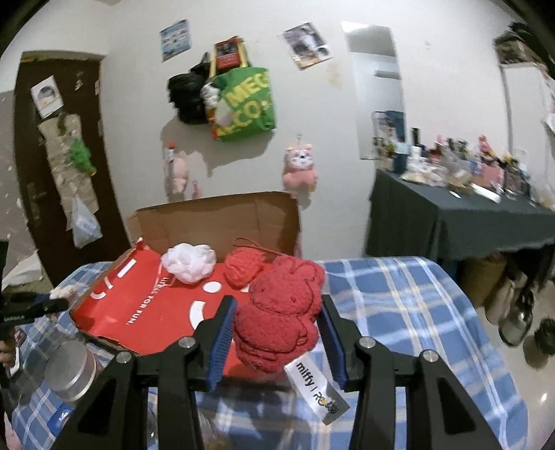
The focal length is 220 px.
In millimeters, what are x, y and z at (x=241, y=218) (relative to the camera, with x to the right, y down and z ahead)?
(-64, -11, 397)

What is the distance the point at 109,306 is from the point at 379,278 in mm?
480

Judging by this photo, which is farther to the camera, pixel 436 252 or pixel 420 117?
pixel 420 117

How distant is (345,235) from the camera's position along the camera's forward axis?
1.339m

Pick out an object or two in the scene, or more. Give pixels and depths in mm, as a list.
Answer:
- red plush (279, 312): 98 mm
- box (217, 218): 403 mm

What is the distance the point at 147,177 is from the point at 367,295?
1.515 m

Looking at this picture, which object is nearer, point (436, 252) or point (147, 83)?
point (436, 252)

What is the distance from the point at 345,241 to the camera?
4.440ft

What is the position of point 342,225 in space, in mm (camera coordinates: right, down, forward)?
(397, 1, 1316)

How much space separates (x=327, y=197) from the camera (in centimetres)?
125.9

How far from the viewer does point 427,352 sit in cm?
5.9

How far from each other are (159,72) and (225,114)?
0.676 m

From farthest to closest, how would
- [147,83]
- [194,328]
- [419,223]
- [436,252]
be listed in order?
1. [147,83]
2. [419,223]
3. [436,252]
4. [194,328]

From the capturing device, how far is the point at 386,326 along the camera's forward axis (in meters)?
0.241

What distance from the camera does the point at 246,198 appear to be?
381 millimetres

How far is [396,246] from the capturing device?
0.895 meters

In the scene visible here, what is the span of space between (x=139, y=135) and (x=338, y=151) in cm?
128.5

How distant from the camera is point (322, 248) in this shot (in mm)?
1388
